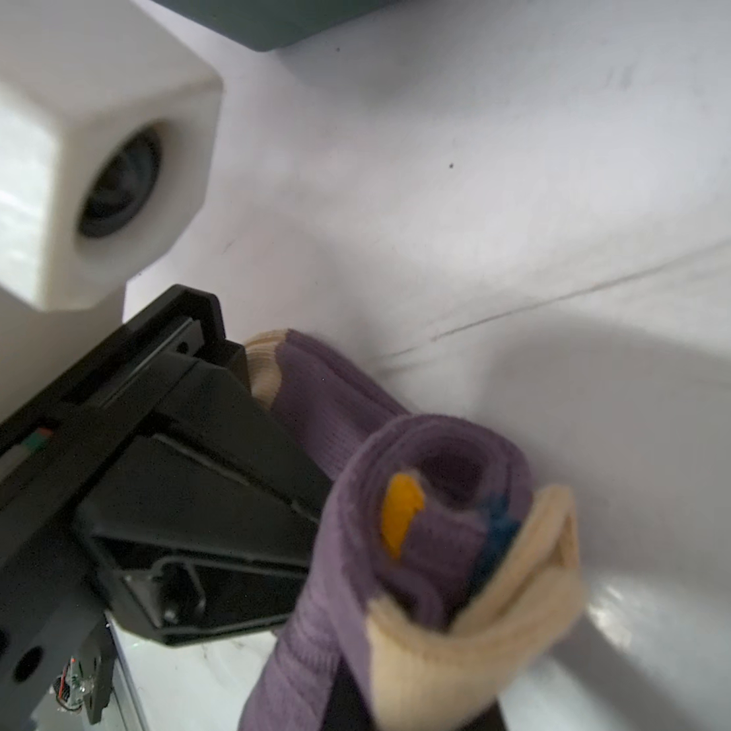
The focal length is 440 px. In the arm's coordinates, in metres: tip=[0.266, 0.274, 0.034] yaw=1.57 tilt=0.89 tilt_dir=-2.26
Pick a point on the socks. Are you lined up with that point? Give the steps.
Socks: pixel (433, 658)
Where the gripper would land, going straight down: (471, 588)
Error right in the image ≈ 0.027 m (measured parallel to the ground, though from here the point appears left of the landing spot)
Error up in the image ≈ 0.013 m (measured parallel to the ground, though from here the point appears below the landing spot)
Image right, in the arm's axes = (cos(yaw), sin(yaw)) = (cos(1.57), sin(1.57)) = (0.001, 1.000)
Image up, in the arm's axes = (-sin(yaw), cos(yaw)) = (-1.000, 0.001)
Move = error right * image right + error up * image up = 0.027 * (0.001, 1.000) + 0.013 * (-1.000, 0.001) = (-0.013, 0.027) m
Goal = tip + move = (0.266, 0.274) + (-0.013, 0.027) = (0.253, 0.301) m
Distance to move = sqrt((-0.013)^2 + 0.027^2) = 0.030 m
Lined up (within 0.02 m)? 0.030 >= 0.02, so no
